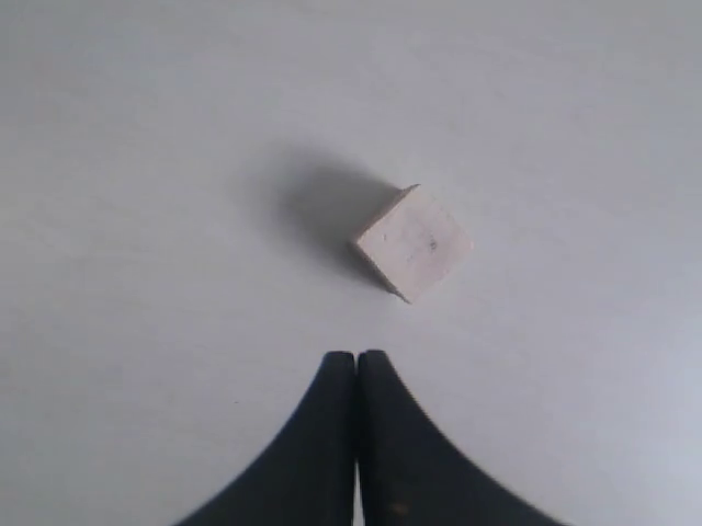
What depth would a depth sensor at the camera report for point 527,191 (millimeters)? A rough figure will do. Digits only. 293
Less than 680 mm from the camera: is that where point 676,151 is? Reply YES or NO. YES
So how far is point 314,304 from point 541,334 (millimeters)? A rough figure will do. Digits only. 125
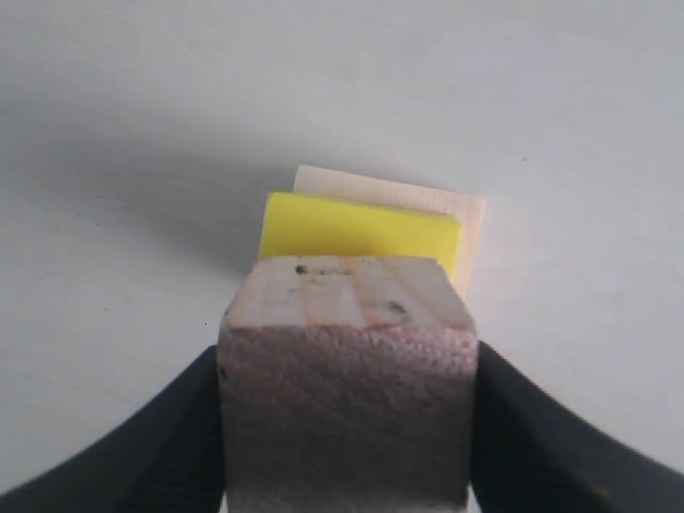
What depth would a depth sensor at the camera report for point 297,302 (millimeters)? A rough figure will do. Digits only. 106
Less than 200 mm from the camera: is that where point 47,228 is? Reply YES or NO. NO
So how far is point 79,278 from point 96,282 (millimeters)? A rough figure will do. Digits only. 12
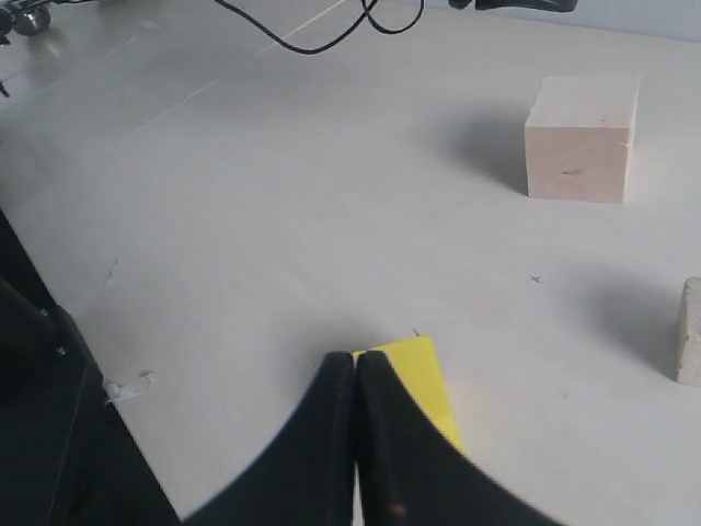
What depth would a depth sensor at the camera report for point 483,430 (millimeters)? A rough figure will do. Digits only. 368
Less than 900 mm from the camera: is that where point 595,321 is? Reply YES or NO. YES
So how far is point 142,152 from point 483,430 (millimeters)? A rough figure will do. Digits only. 653
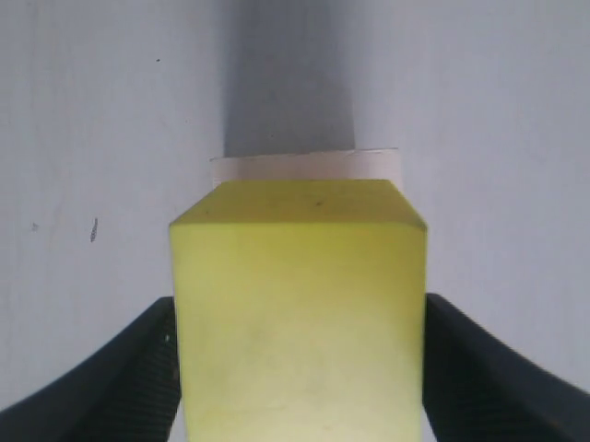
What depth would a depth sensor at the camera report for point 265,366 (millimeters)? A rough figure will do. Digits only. 83
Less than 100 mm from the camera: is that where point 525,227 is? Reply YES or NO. NO
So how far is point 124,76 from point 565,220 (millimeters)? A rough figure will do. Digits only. 281
